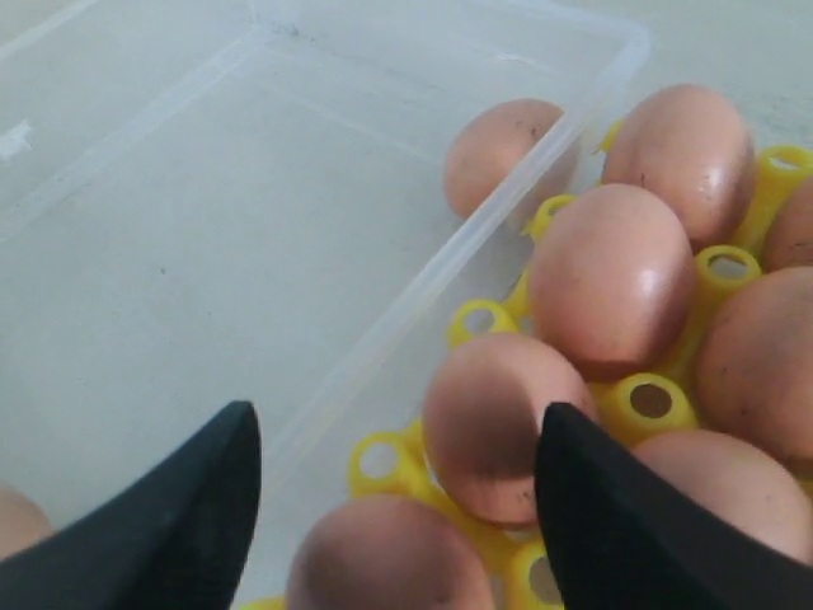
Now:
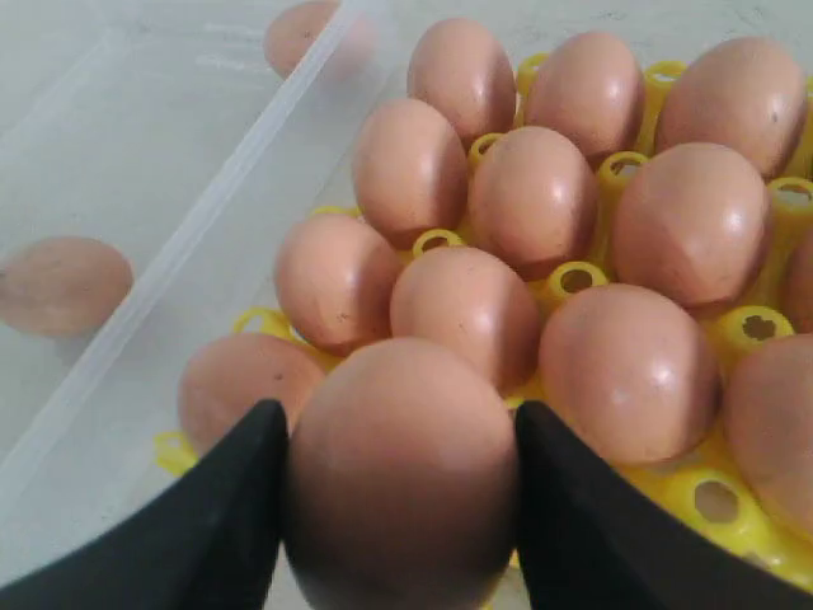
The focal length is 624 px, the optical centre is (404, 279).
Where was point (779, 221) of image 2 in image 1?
out of view
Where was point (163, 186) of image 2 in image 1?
[260, 211]
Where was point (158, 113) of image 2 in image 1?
[263, 122]
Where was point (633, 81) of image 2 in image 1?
out of view
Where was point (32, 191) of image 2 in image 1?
[109, 187]
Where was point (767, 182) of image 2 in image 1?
out of view
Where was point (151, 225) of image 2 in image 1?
[241, 258]
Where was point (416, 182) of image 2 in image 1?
[634, 304]
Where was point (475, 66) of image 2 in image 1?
[718, 154]
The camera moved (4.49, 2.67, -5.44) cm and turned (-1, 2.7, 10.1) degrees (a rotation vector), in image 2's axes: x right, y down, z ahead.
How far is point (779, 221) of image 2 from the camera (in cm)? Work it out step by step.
In image 1: out of view, so can't triangulate
Estimated depth ≈ 17.9 cm
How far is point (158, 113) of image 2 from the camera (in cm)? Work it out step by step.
In image 1: (263, 122)
Lens distortion: small
Without the rotation = (263, 122) rotated by (1, -2.7, -10.1) degrees = (204, 139)
Disparity in x = 204 − 158 = 46 px
Pixels from centre = 204 − 404 = -200 px
Depth = (focal length × move right − pixels from centre × move ahead) / disparity = (624 × 4.49 − (-200) × (-5.44)) / 46 = (2801.76 − 1088) / 46 = 1713.76 / 46 = 37.3 cm
